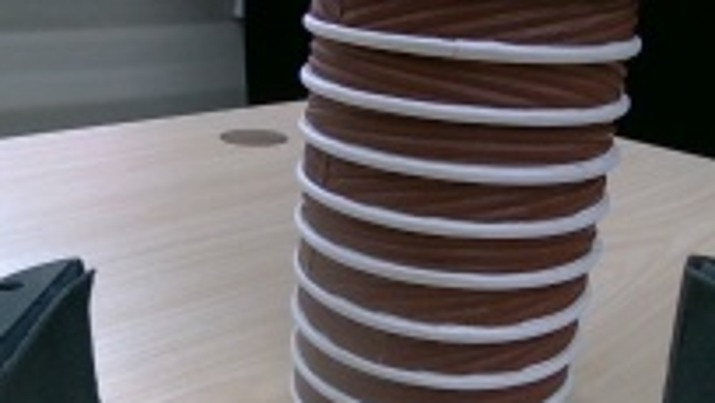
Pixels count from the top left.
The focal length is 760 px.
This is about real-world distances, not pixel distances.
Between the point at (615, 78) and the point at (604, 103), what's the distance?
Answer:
Around 0.3 inches, point to point.
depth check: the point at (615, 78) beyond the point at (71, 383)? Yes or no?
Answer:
yes
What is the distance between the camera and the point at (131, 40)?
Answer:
The camera is 68.6 inches from the point at (131, 40).
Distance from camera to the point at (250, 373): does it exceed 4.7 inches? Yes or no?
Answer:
yes
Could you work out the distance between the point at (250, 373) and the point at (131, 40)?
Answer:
It comes to 64.1 inches.
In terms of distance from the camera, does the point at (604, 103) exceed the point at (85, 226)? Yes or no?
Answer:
no
